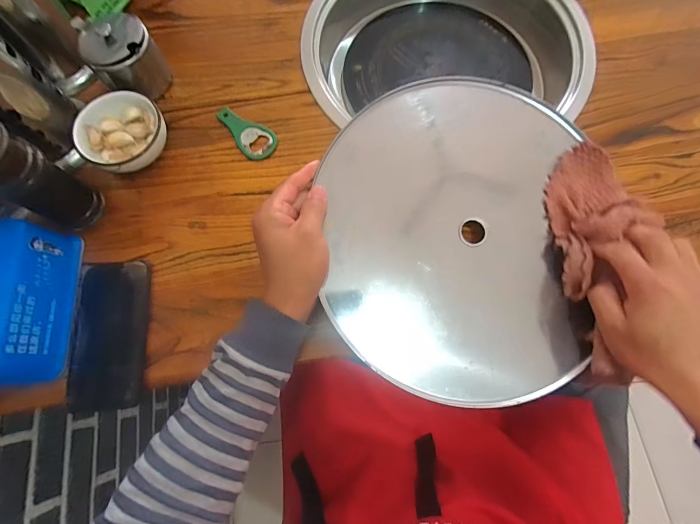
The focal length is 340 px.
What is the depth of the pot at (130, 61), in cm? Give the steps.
Opposite edges: (102, 16), (153, 99)
Actual span ≈ 12.4 cm
Span in the image = √((153 - 102)² + (99 - 16)²) = 97 px
Distance from the camera = focal length × actual span / span in the image = 340 × 12.4 / 97 = 43.5 cm
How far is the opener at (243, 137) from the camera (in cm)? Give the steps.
Opposite edges: (216, 114), (277, 146)
Actual span ≈ 8.8 cm
Span in the image = √((277 - 216)² + (146 - 114)²) = 69 px
Distance from the camera = focal length × actual span / span in the image = 340 × 8.8 / 69 = 43.4 cm
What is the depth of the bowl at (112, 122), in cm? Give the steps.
Opposite edges: (72, 132), (167, 132)
Actual span ≈ 11.3 cm
Span in the image = 167 - 72 = 95 px
Distance from the camera = focal length × actual span / span in the image = 340 × 11.3 / 95 = 40.4 cm
